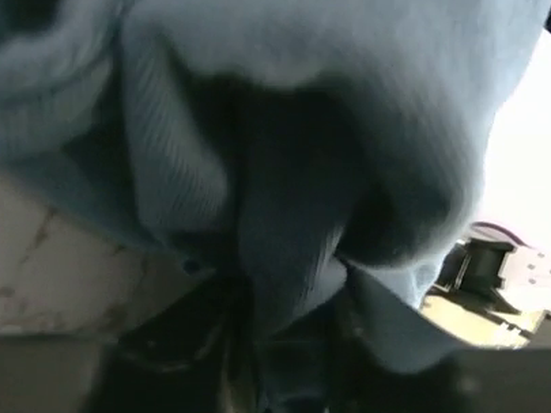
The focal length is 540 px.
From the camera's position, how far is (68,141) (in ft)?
0.222

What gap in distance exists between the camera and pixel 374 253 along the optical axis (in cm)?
9.9

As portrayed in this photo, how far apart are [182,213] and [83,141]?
0.061 feet

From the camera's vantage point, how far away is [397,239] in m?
0.095

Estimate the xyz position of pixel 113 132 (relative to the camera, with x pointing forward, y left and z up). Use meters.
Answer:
(0.073, 0.022, 0.010)

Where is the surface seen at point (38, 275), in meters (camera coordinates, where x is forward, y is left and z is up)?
(0.077, 0.033, -0.010)

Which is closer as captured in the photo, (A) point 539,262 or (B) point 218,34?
(B) point 218,34

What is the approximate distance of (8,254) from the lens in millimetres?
70

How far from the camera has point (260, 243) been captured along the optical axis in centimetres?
9.2

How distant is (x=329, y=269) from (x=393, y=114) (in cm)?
3.4

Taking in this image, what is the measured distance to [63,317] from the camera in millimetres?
87

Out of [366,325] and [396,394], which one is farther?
[366,325]

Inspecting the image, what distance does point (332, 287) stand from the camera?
0.101 m

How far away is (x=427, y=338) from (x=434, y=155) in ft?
0.088

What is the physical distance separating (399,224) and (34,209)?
0.057 metres

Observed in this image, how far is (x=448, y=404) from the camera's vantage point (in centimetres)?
3.5

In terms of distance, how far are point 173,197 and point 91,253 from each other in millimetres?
18

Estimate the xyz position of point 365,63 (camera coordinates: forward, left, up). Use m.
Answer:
(0.071, -0.012, 0.019)

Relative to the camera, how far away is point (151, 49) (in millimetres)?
66

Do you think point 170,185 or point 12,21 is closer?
point 12,21

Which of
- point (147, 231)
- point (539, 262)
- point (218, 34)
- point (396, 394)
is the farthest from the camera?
point (539, 262)

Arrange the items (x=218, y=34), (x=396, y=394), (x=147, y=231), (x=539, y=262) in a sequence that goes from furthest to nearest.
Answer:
1. (x=539, y=262)
2. (x=147, y=231)
3. (x=218, y=34)
4. (x=396, y=394)
